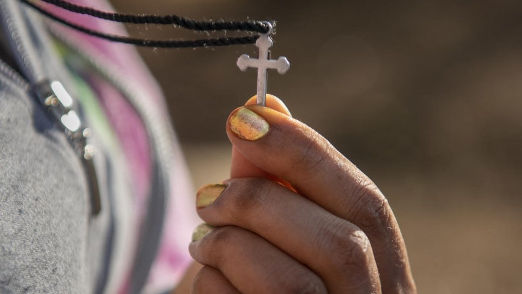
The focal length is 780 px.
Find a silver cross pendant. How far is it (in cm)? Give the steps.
Location: (263, 63)
Opposite edges: (260, 104), (266, 21)
Span in pixels = √((266 - 260)² + (104 - 21)²) = 83 px
True span ≈ 2.3 cm
Distance from the camera = focal length · true span / span in pixels = 780 · 2.3 / 83 = 21.6 cm
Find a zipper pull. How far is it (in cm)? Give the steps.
Location: (72, 131)
Opposite edges: (47, 80), (101, 209)
Span in pixels = √((101 - 47)² + (209 - 80)²) = 140 px
True span ≈ 4.5 cm
Distance from the camera = focal length · true span / span in pixels = 780 · 4.5 / 140 = 25.1 cm
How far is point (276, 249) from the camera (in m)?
0.218
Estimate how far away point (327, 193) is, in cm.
22.3
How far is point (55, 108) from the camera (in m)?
0.243
